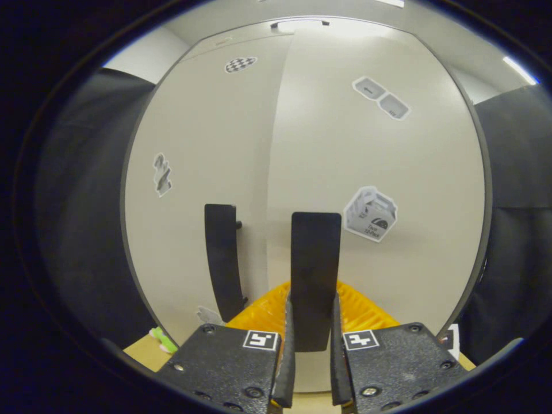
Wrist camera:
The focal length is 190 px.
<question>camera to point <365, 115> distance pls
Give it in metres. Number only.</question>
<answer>0.120</answer>
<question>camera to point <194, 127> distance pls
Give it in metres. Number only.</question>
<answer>0.170</answer>
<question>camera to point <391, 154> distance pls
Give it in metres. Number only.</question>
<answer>0.117</answer>
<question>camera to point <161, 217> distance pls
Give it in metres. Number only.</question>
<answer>0.181</answer>
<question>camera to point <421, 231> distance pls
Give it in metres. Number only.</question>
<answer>0.113</answer>
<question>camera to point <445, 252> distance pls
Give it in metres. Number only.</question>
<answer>0.108</answer>
